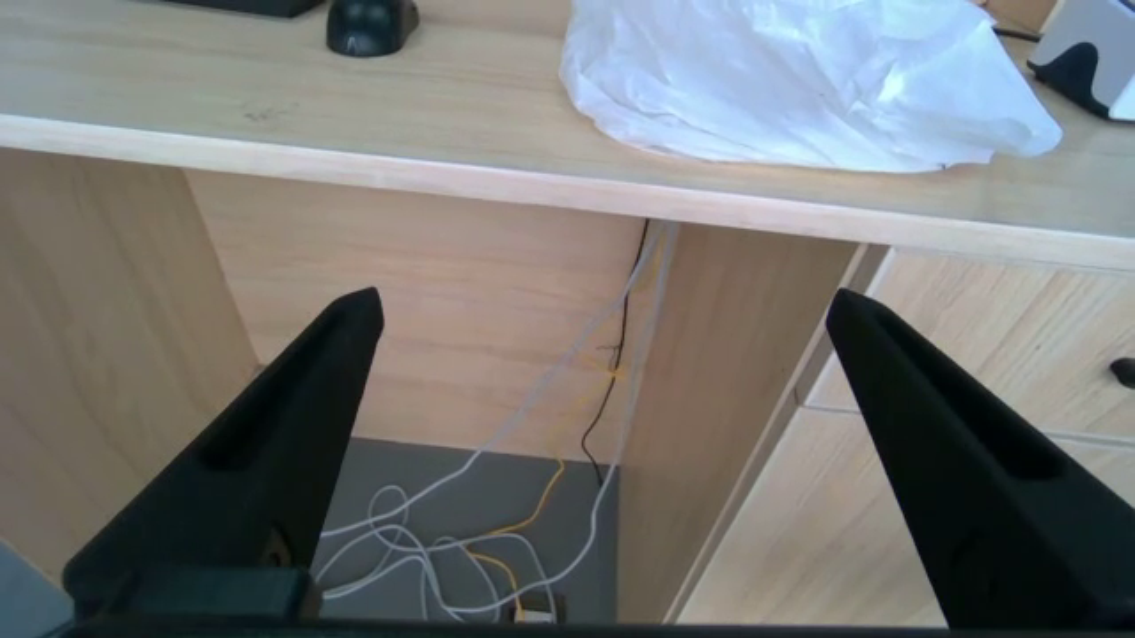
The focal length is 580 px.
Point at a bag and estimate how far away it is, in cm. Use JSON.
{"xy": [857, 85], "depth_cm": 23.4}
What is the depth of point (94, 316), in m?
0.743
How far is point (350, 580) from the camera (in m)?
1.098
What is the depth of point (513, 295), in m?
0.975
